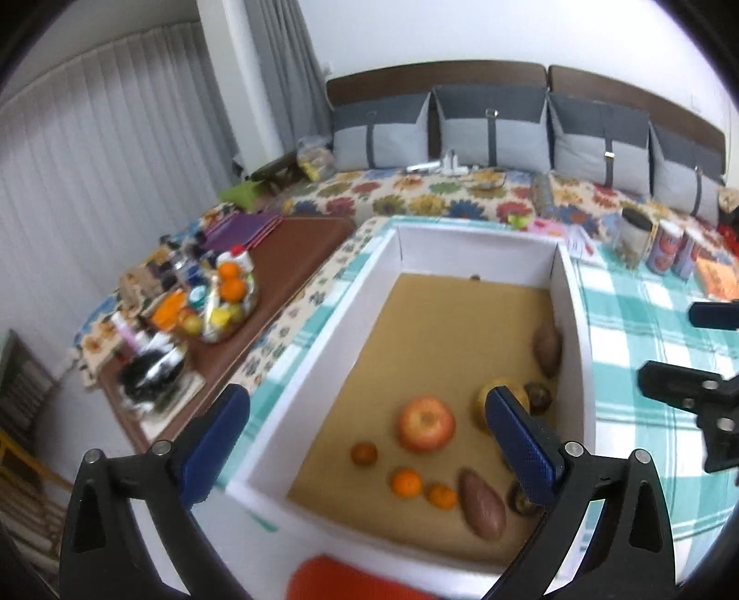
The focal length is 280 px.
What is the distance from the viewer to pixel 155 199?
2.023 m

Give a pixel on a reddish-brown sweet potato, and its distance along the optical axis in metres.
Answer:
(483, 505), 0.209 metres

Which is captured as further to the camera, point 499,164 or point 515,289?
point 499,164

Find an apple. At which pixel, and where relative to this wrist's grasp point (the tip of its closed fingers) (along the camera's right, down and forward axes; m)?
[427,424], offset (0.065, 0.090, 0.146)

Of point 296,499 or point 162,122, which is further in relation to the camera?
point 162,122

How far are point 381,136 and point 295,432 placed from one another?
1391mm

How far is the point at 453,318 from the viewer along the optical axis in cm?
44.2

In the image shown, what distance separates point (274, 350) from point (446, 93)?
1.379m

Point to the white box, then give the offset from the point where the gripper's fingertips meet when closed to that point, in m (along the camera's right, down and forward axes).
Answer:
(396,245), offset (0.055, -0.142, 0.372)

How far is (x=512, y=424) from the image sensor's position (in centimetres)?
8.3

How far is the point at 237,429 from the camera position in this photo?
9.2 cm

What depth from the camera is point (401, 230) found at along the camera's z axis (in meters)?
0.497

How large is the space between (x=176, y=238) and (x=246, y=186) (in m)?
0.579

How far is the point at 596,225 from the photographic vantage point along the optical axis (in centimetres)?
68.6

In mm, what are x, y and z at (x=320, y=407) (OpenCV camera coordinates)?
(-56, 127, 337)

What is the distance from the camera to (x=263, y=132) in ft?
4.607

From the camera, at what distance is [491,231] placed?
1.414 ft

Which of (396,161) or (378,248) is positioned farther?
(396,161)

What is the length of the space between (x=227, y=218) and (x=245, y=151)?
0.693 m

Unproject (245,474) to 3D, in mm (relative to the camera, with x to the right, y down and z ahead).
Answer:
(-114, 161, 220)
